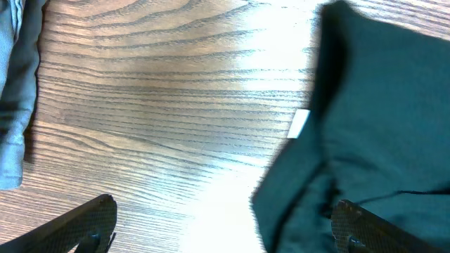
State whether the grey garment at (13, 86) appears to the right or left of the fingertips in the image.
Answer: Left.
The dark cloth at (366, 157) needs to end up where the grey garment at (13, 86) is; how far left/right, up/down and forward/back should it go by the camera's axes?
Answer: Left by 0.284 metres, then up by 0.057 metres, then back by 0.028 metres.
